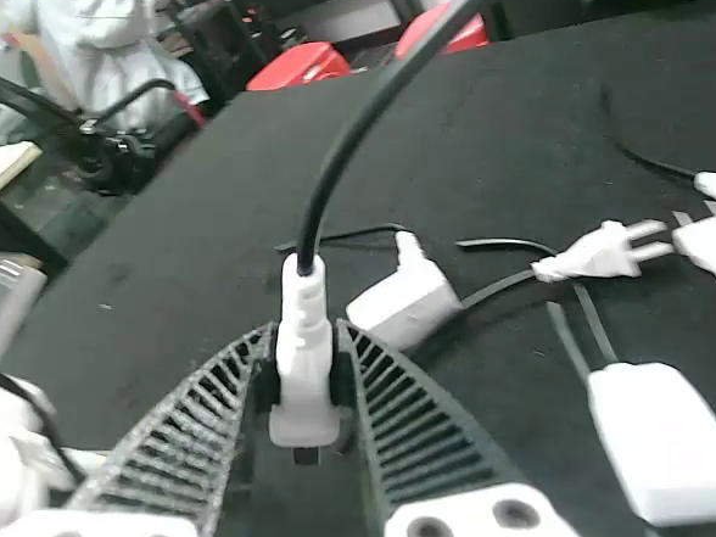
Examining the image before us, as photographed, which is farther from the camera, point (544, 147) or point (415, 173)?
point (415, 173)

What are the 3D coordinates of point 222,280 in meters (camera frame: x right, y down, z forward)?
(-0.109, 0.010, 0.440)

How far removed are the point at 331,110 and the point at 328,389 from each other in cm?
50.6

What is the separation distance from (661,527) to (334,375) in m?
0.128

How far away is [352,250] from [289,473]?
158 millimetres

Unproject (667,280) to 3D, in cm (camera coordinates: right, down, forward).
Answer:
(13.1, 0.5, 23.9)

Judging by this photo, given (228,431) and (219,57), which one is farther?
(219,57)

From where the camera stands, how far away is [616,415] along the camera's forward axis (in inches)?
7.34

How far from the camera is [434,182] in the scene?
38.6 cm

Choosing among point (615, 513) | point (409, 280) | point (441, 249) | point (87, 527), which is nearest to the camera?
point (87, 527)

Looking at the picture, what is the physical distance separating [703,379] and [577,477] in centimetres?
5.7

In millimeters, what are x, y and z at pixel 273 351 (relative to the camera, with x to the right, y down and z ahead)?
(-19, 18, 121)

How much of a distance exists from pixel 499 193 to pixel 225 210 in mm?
295

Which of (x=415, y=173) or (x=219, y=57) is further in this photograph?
(x=219, y=57)

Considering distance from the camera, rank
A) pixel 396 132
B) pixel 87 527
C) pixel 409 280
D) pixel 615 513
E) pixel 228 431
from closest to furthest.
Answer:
pixel 87 527 < pixel 228 431 < pixel 615 513 < pixel 409 280 < pixel 396 132

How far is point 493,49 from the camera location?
0.490 meters

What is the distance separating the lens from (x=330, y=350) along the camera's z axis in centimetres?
12.2

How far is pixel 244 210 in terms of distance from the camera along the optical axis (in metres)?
0.517

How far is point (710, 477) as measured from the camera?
6.21 inches

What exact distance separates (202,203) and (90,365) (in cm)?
20.8

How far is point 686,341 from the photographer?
0.216 m

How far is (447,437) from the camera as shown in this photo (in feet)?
0.318

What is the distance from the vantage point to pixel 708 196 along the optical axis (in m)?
0.259
